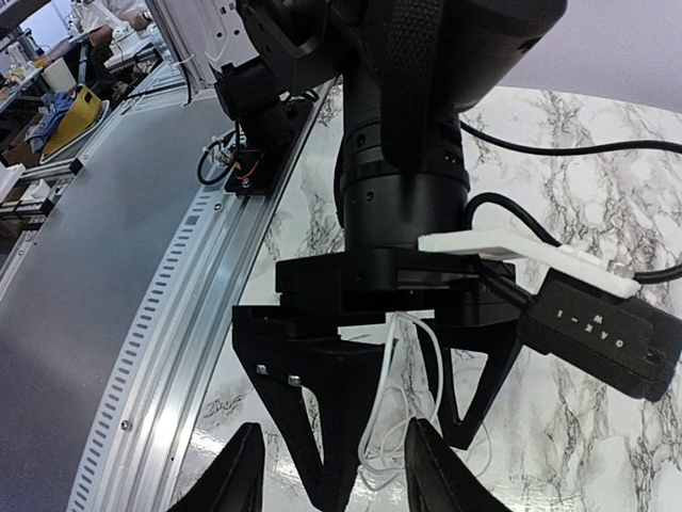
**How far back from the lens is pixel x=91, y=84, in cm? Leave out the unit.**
274.9

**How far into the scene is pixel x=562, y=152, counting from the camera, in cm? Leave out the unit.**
38.0

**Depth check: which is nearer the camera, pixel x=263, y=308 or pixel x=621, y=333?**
pixel x=621, y=333

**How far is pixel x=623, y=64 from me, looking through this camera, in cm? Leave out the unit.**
41.9

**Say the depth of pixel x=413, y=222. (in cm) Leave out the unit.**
13.4

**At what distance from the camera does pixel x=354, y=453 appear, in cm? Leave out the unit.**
10.7

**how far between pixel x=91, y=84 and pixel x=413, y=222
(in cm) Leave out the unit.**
385.9

